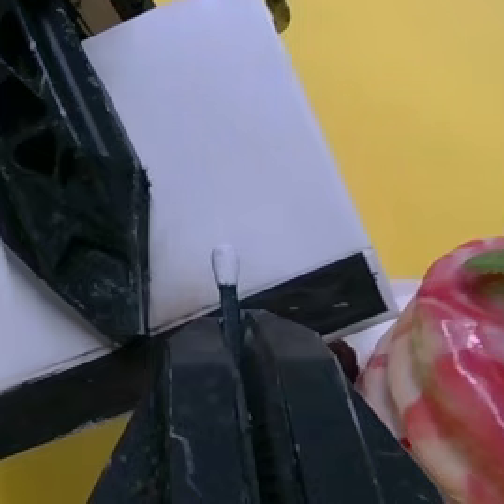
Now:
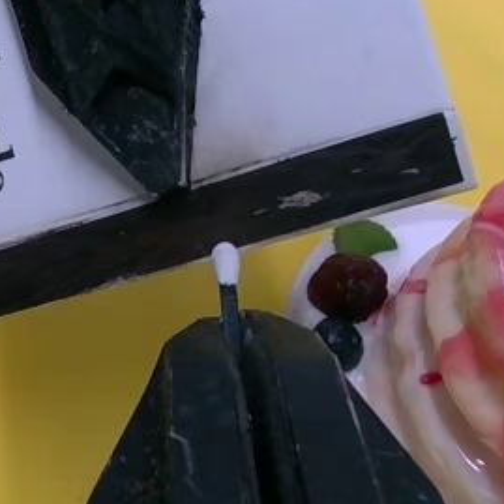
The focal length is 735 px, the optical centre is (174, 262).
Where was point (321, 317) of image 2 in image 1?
hidden
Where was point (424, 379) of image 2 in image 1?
hidden
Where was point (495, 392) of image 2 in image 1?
[456, 450]
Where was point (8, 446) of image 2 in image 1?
out of view
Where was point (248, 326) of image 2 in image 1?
on the gripper
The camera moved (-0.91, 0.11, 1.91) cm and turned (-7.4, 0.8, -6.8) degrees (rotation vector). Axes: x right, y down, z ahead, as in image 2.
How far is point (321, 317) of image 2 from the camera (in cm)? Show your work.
In image 1: hidden, so can't triangulate
Depth: about 19.4 cm
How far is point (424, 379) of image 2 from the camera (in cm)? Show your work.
In image 1: hidden, so can't triangulate
Depth: about 16.8 cm
